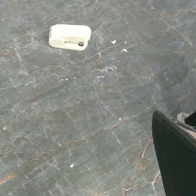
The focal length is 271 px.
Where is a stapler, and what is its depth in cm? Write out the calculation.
Pixel: (70, 37)
Edges: (49, 36), (90, 38)
Size in the image = √((90 − 49)² + (38 − 36)²) = 41 px
True size ≈ 6.6 cm
Depth = focal length × true size ÷ size in the image = 271 × 6.6 ÷ 41 = 43.6 cm
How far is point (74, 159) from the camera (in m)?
0.379
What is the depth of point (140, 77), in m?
0.463
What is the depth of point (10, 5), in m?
0.460
